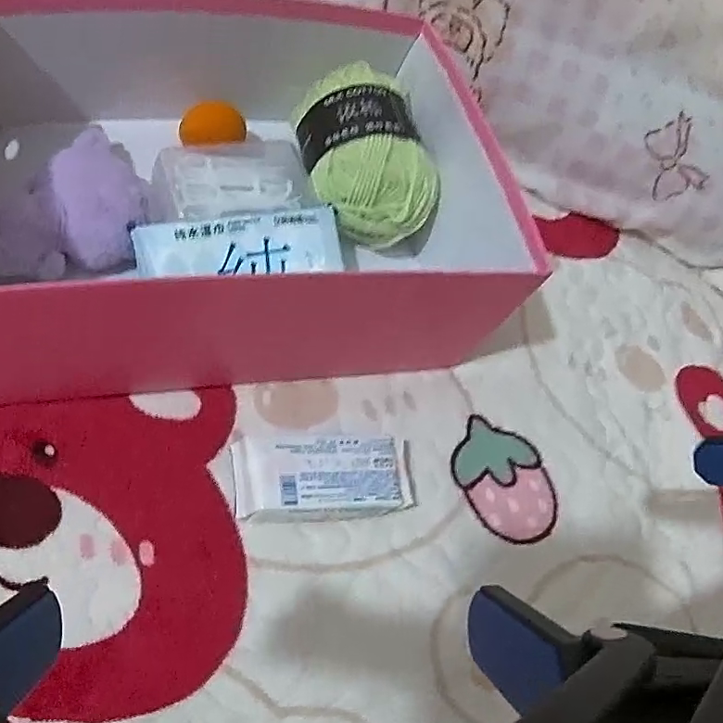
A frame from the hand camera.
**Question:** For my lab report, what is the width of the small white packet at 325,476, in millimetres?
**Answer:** approx. 42 mm

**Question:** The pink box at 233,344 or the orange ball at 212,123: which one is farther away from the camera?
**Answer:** the orange ball

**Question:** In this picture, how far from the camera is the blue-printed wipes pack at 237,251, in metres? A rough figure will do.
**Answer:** approx. 0.36 m

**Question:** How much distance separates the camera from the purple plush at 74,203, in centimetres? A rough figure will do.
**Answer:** approx. 35 cm

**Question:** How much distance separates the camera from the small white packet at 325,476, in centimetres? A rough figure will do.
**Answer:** approx. 34 cm

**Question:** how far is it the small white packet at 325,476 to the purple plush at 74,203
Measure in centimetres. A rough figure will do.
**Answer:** approx. 19 cm

